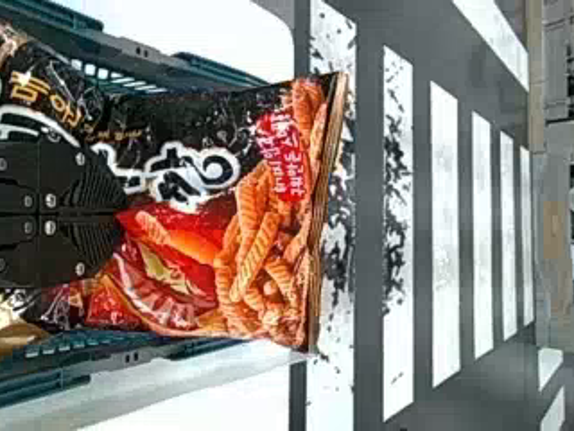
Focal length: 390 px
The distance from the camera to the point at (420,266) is 277.1 cm.
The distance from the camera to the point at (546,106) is 555.1 cm.
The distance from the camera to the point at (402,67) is 263.5 cm.
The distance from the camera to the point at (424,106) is 288.6 cm.
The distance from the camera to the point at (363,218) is 222.1 cm.
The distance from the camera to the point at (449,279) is 315.9 cm.
